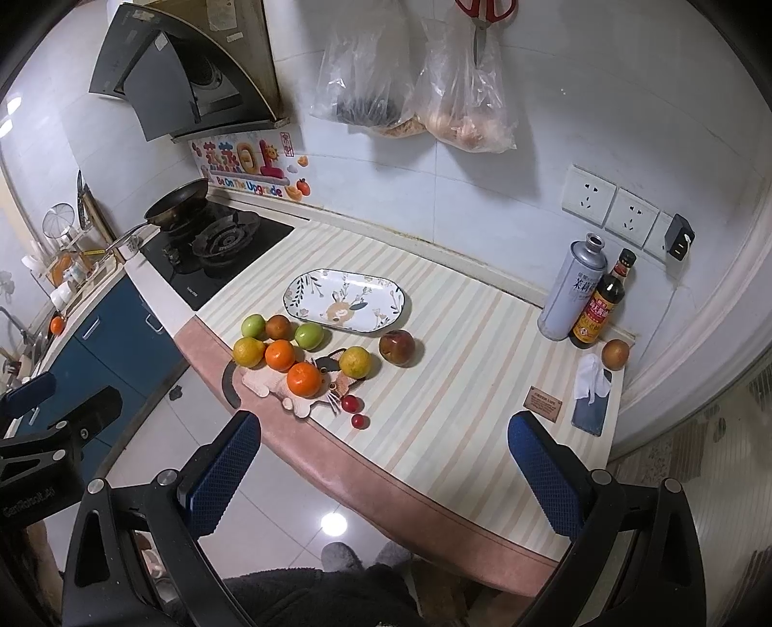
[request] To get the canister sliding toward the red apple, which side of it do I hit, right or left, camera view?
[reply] Right.
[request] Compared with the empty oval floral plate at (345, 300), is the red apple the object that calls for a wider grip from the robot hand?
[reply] No.
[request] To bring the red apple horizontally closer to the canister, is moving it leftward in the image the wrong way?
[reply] Yes.
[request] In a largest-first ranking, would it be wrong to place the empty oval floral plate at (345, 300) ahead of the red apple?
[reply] No.
